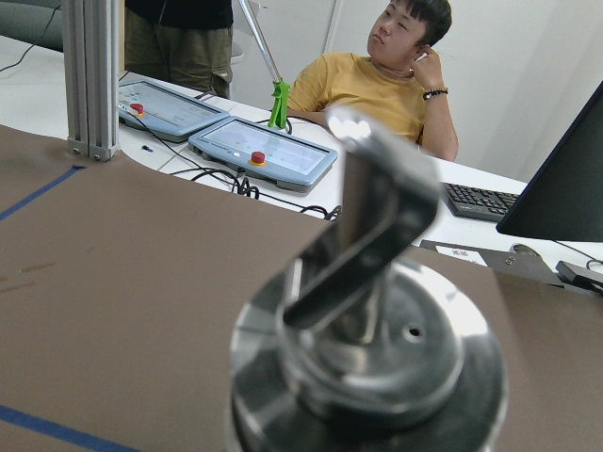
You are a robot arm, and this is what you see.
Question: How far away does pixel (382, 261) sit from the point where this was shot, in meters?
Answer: 0.135 metres

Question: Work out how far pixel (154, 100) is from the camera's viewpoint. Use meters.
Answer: 1.082 metres

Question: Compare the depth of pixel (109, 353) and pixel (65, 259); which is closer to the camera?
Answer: Pixel (109, 353)

